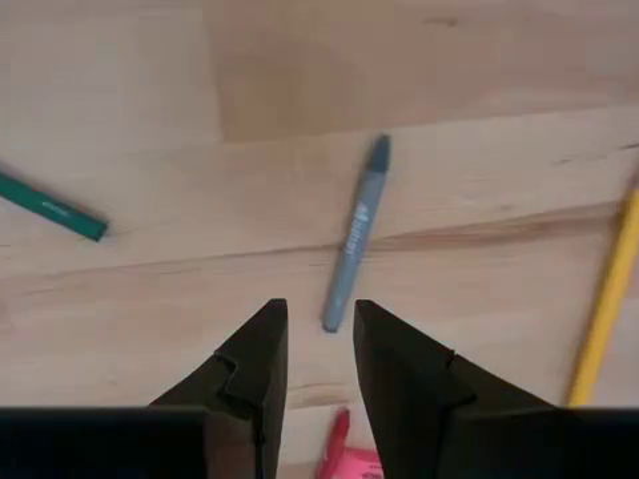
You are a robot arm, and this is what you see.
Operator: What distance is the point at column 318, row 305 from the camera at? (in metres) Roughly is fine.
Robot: The camera is 0.20 m from the point at column 318, row 305.
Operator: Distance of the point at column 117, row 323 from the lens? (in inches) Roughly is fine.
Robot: The depth is 7 in.
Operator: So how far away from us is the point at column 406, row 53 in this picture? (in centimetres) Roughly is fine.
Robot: I'd say 16 cm.
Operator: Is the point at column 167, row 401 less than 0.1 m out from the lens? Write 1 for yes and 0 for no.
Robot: 1
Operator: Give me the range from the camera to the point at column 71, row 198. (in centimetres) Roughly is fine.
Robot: Approximately 16 cm.
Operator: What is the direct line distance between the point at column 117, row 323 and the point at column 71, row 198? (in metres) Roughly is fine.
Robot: It comes to 0.06 m.
